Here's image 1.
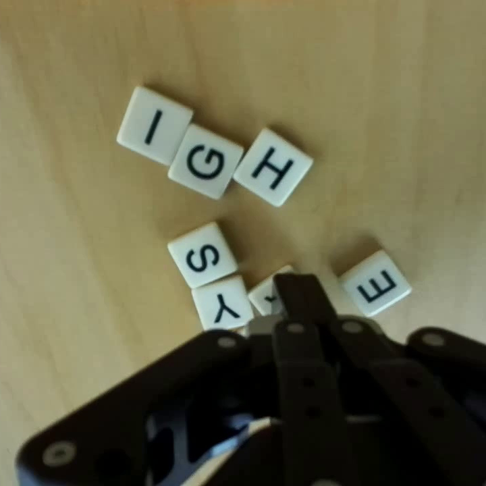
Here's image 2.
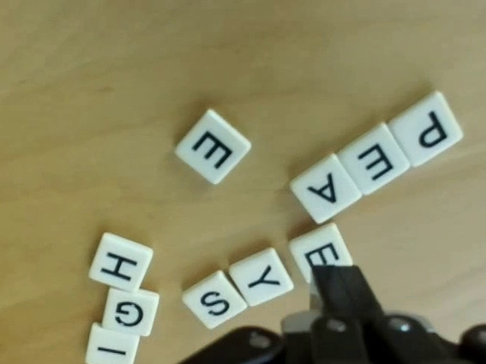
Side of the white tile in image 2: right.
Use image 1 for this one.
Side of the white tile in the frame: left.
